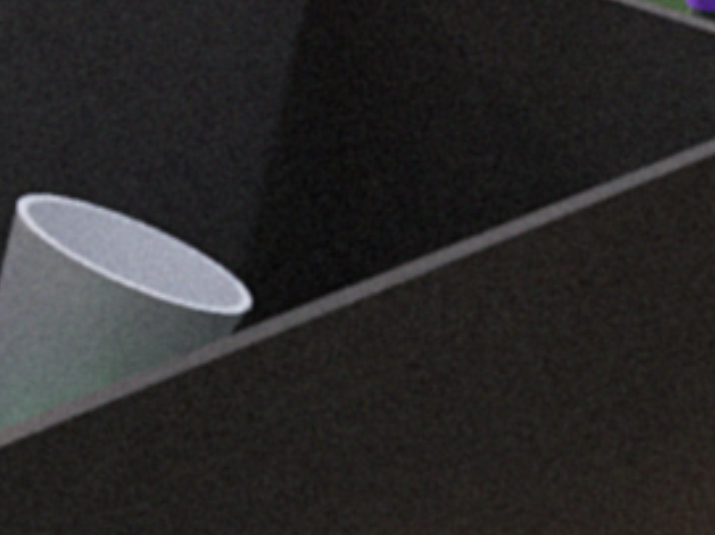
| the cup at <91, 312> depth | 518 millimetres |
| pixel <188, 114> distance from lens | 680 millimetres |
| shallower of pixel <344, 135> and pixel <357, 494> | pixel <357, 494> |
